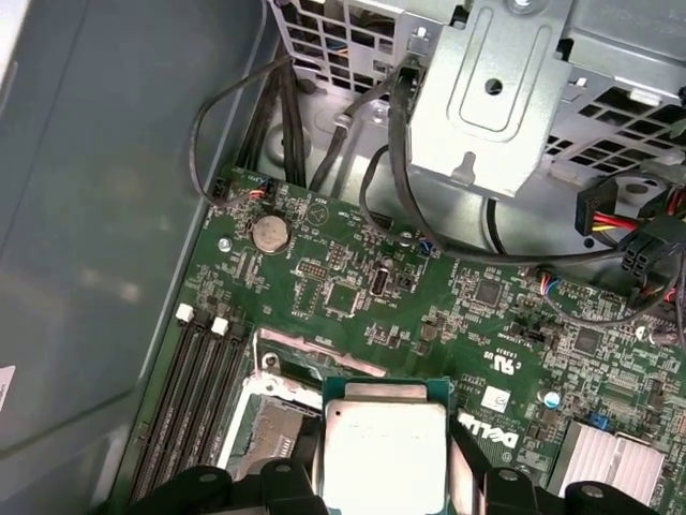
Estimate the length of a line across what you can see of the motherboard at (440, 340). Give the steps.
Actual size ≈ 28.2 cm
Edges: (166, 335), (675, 346)
Size in the image = √((675 − 166)² + (346 − 335)²) = 509 px
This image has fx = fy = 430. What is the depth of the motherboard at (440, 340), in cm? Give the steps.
Depth = focal length × actual size ÷ size in the image = 430 × 28.2 ÷ 509 = 23.8 cm
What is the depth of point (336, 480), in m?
0.147
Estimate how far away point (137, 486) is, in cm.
24.3
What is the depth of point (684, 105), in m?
0.152
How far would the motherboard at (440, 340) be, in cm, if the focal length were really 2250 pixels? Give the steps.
Depth = focal length × actual size ÷ size in the image = 2250 × 28.2 ÷ 509 = 124.7 cm
